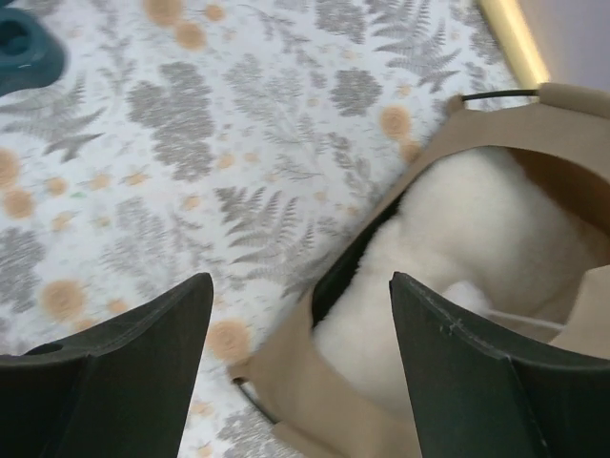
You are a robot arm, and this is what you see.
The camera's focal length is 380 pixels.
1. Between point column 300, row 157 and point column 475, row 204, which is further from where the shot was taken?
point column 300, row 157
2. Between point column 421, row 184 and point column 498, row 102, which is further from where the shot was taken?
point column 498, row 102
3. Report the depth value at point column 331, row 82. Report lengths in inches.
17.0 inches
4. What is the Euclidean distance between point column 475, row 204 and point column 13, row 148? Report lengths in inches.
18.1 inches
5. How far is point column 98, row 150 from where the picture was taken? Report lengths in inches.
15.3 inches
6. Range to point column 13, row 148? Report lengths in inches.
14.7 inches
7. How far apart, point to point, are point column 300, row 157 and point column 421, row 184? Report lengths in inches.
5.4 inches
